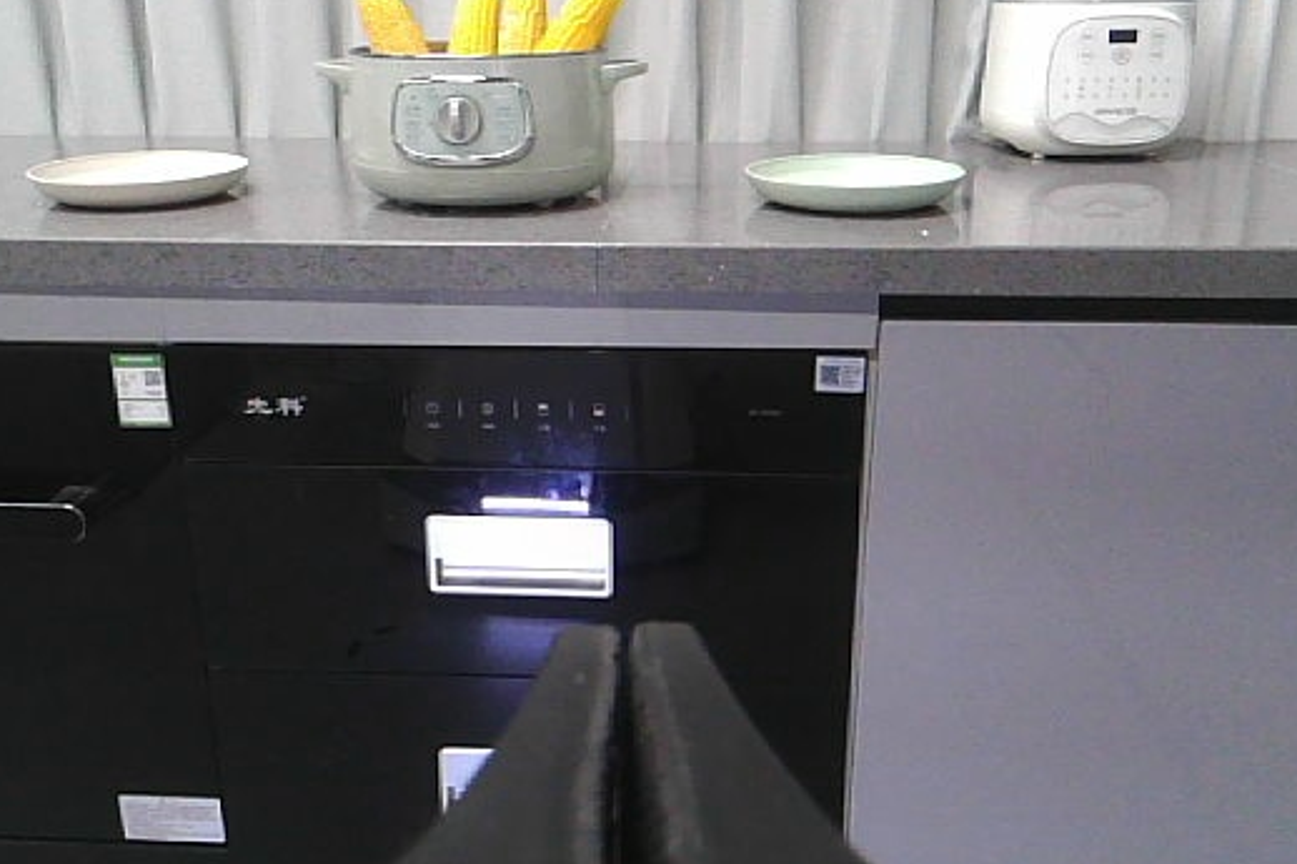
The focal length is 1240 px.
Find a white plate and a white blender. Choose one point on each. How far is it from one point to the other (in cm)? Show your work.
White plate: at (870, 194), depth ~ 104.6 cm
White blender: at (1092, 13), depth ~ 129.1 cm
Offset in the image plane ~ 35.6 cm
Depth offset = 129.1 - 104.6 = 24.5 cm
Distance = sqrt(offset in the image plane**2 + depth offset**2) = sqrt(35.6**2 + 24.5**2) = 43.2 cm
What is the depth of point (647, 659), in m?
0.11
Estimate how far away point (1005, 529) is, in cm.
104.0
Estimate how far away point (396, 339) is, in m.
1.02
